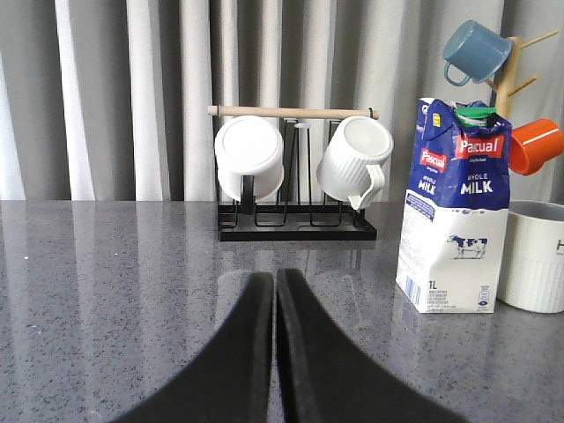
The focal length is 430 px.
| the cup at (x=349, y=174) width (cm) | 8.4 |
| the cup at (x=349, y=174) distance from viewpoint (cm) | 55.8 |
